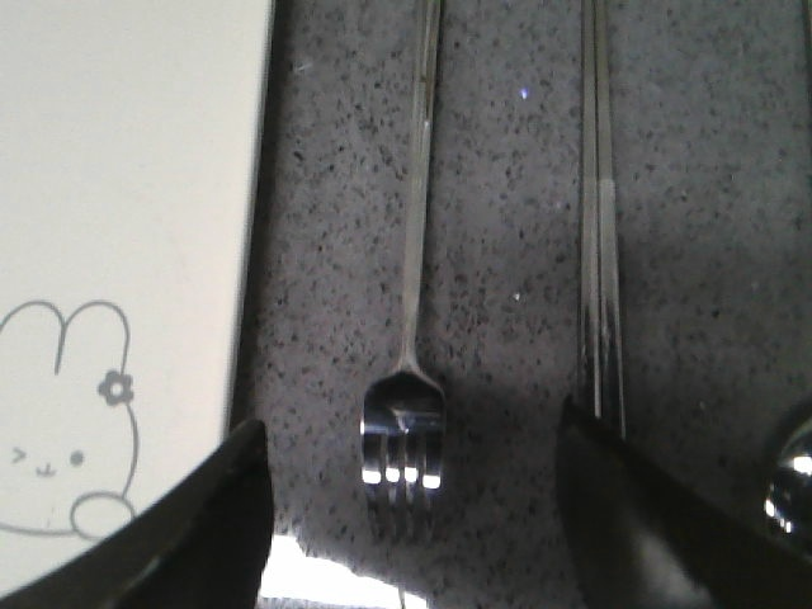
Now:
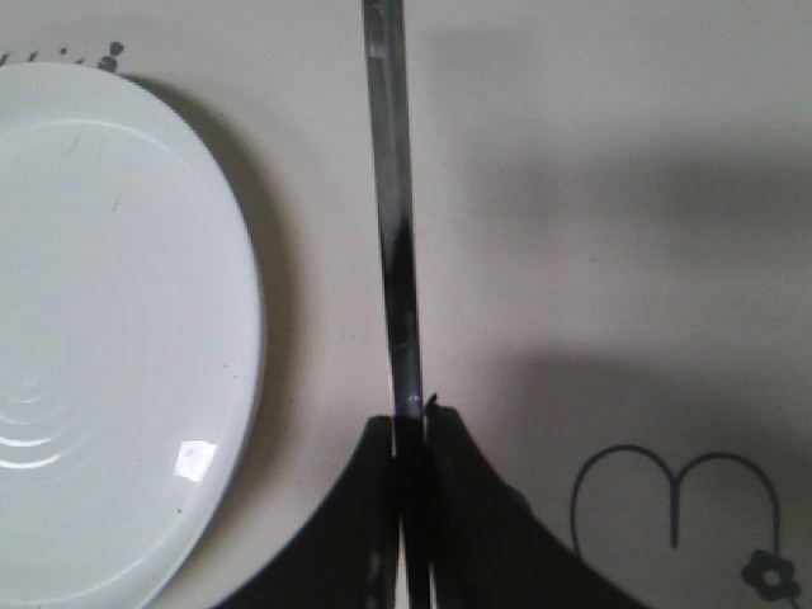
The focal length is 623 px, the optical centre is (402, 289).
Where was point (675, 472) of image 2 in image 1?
[66, 317]
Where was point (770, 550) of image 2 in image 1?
[121, 367]
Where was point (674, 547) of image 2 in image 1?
[56, 371]
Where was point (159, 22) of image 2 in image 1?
out of view
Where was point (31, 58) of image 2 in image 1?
out of view
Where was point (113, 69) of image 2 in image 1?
out of view
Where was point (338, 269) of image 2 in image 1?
out of view
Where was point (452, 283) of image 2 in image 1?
out of view
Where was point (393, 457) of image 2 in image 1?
on the gripper
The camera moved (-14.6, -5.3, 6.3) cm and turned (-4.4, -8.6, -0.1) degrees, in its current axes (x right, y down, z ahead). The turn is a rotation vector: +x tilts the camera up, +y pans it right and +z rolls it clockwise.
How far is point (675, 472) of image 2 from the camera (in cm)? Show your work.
In image 1: (66, 317)
Lens distortion: small
With the camera's turn undone = (66, 317) rotated by (4.4, 8.6, 0.1) degrees = (179, 268)
Shift in x = 179 − 675 = -496 px
Pixels from centre = 179 − 402 = -223 px
Depth = (focal length × move right − pixels from centre × move ahead) / shift = (623 × (-14.6) − (-223) × 6.3) / (-496) = (-9095.8 − (-1404.9)) / (-496) = -7690.9 / (-496) = 15.5 cm
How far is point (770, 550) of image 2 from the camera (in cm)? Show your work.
In image 1: (121, 367)
Lens distortion: small
With the camera's turn undone = (121, 367) rotated by (4.4, 8.6, 0.1) degrees = (228, 315)
Shift in x = 228 − 770 = -542 px
Pixels from centre = 228 − 402 = -174 px
Depth = (focal length × move right − pixels from centre × move ahead) / shift = (623 × (-14.6) − (-174) × 6.3) / (-542) = (-9095.8 − (-1096.2)) / (-542) = -7999.6 / (-542) = 14.8 cm
